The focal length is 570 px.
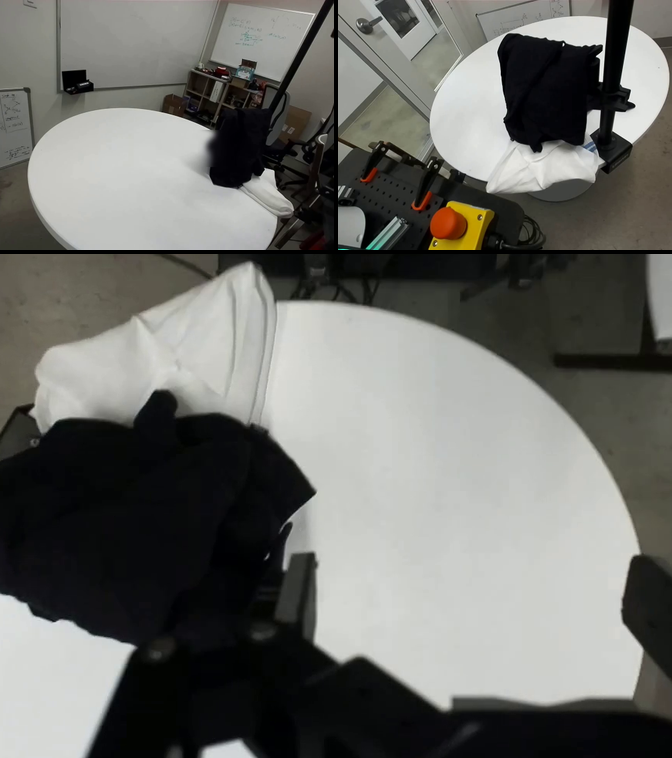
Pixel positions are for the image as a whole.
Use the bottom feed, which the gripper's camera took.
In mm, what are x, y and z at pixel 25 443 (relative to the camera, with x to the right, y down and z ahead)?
(-350, -70, 659)

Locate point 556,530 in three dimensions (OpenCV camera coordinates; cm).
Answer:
(26.1, 2.8, 65.8)

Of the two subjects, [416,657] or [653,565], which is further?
[416,657]

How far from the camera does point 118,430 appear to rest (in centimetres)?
57.0

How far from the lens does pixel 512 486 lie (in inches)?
25.59

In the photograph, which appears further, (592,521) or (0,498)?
(592,521)

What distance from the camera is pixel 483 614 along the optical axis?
68.5 centimetres

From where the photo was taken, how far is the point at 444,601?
0.68 meters

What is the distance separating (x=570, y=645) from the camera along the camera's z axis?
689 millimetres

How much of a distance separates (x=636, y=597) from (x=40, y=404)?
2.196 ft

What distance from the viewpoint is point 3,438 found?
0.67 metres

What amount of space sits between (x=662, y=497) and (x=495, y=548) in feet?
3.61

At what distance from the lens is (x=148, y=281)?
54.72 inches

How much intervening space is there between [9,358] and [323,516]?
3.788 ft

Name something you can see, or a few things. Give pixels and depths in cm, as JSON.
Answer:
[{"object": "black t-shirt", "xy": [122, 516], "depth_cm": 45.6}, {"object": "white cloth", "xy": [145, 362], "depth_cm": 61.9}]

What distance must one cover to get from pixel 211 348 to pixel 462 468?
307mm

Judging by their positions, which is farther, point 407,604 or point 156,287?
point 156,287

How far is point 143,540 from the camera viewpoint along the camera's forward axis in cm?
44.3
